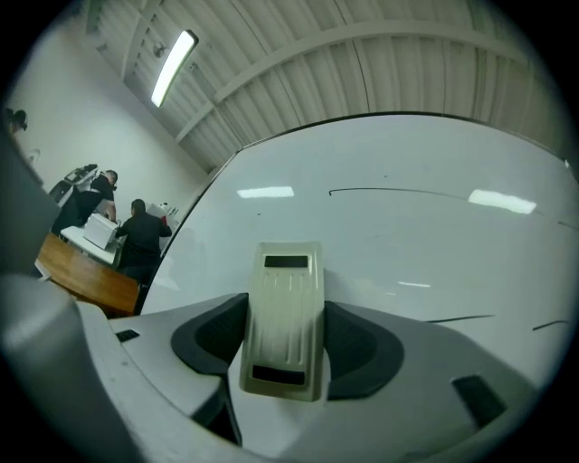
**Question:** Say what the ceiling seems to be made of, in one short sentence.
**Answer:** The ceiling seems to be made of ribbed metal sheets.

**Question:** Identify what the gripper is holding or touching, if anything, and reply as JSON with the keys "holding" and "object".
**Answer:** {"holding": true, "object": "cream rectangular eraser-like block with two dark slots"}

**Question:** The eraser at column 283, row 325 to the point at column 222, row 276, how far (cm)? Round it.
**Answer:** 12 centimeters

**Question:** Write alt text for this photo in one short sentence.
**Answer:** A wide-angle wrist-camera view of a gripper in front of a large whiteboard, with people in dark clothes working at the left.

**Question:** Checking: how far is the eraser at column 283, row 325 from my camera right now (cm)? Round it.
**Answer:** 9 centimeters

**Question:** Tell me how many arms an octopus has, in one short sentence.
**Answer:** An octopus has eight arms.

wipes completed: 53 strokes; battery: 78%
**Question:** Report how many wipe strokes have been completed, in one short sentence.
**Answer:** 53 wipe strokes have been completed.

